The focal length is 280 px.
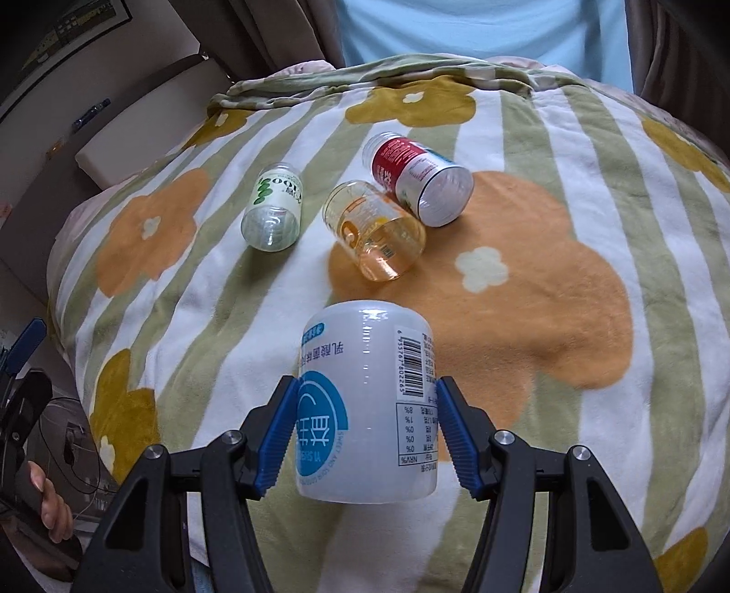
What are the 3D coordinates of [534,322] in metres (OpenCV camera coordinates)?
(0.122, 0.008, 0.176)

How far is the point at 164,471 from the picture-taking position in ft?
0.180

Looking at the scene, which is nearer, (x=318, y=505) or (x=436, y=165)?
(x=318, y=505)

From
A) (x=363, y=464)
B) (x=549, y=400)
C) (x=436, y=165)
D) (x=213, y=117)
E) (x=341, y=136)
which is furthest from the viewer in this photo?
(x=213, y=117)

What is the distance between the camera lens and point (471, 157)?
29.3cm

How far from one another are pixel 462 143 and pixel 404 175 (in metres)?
0.161

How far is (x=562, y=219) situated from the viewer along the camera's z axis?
211mm

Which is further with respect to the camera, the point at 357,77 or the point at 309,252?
the point at 357,77

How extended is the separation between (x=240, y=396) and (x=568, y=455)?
0.220 meters

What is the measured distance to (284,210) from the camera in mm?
252

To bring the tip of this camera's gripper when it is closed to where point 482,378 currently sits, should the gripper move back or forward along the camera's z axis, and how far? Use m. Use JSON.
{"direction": "forward", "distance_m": 0.043}

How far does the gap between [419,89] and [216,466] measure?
606 millimetres

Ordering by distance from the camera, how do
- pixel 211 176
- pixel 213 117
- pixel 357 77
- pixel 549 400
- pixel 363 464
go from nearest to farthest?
pixel 363 464
pixel 549 400
pixel 211 176
pixel 357 77
pixel 213 117

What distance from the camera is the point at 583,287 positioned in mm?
174

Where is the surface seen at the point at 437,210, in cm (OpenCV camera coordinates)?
(6.4, -8.9, 23.3)

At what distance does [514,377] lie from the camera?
0.541 ft

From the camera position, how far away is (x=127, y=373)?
25.8 centimetres

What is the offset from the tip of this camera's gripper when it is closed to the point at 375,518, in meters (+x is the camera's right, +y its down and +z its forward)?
(0.005, 0.093, 0.011)

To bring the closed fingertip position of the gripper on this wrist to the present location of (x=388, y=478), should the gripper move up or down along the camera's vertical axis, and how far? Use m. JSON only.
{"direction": "down", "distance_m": 0.018}

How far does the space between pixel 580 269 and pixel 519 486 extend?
20.4 cm

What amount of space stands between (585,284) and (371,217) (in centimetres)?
18.0

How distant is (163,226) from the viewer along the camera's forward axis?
1.288ft

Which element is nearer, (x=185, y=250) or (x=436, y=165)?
(x=436, y=165)

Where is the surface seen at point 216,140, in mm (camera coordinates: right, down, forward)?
(-347, -397, 497)

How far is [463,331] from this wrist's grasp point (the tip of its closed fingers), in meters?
0.095

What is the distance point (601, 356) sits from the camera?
146mm

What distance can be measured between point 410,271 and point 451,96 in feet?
1.277
